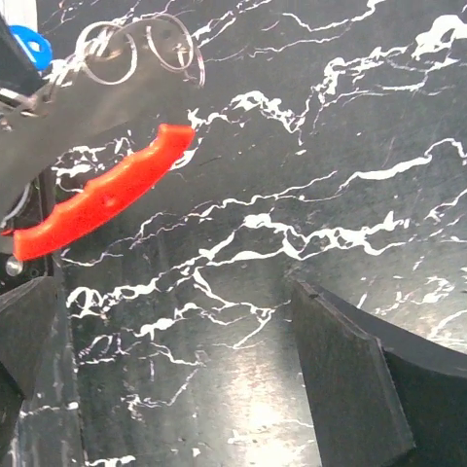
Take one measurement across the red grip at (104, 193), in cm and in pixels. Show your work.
Physical span ~ 2.3 cm
Endpoints: (94, 179), (118, 212)
Span in pixels = sqrt((118 - 94)**2 + (212 - 179)**2) = 41 px
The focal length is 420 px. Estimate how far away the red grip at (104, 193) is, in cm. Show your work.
Distance from the camera = focal length * physical span / span in pixels = 420 * 2.3 / 41 = 23.6 cm
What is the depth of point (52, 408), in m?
0.365
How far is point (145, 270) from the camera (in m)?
0.358
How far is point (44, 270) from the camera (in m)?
0.393
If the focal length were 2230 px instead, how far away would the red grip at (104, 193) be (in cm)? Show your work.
Distance from the camera = focal length * physical span / span in pixels = 2230 * 2.3 / 41 = 125.1 cm
